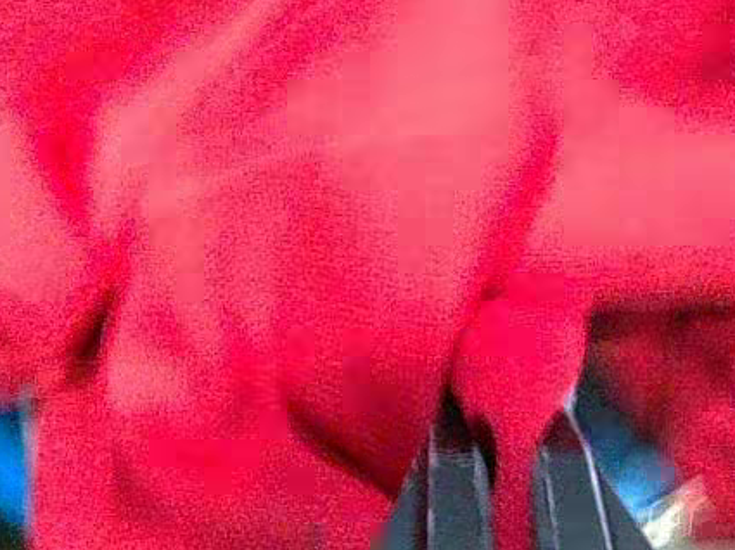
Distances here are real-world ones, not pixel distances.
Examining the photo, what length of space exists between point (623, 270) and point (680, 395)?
3.1 cm

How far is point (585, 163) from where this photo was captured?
9.6 cm

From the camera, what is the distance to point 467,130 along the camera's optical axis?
9.6cm

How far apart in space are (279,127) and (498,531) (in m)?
0.067

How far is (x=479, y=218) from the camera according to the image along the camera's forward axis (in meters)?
0.091

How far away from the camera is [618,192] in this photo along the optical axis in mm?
93

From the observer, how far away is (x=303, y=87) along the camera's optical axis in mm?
113

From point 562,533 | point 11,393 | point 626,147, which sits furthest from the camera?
point 11,393

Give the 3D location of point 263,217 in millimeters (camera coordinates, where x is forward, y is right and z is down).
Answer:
(107, -15, -8)

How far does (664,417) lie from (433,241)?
0.053 m

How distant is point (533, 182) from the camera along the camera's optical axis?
94 mm

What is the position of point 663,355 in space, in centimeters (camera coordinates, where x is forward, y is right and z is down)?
(10.9, 4.7, 1.3)

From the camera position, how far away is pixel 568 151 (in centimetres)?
9.7

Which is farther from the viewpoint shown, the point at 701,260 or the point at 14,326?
the point at 14,326

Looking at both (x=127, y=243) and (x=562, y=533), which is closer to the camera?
(x=562, y=533)

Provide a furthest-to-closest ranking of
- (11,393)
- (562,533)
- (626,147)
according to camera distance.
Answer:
(11,393), (626,147), (562,533)

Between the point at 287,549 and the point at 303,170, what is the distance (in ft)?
0.177

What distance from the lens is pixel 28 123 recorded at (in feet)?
0.439

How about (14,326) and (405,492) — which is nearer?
(405,492)

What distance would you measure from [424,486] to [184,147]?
0.072m

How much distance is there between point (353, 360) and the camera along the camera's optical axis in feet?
0.314

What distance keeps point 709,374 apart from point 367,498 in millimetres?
54

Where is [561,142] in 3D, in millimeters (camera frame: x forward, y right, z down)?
(98, 27, -18)
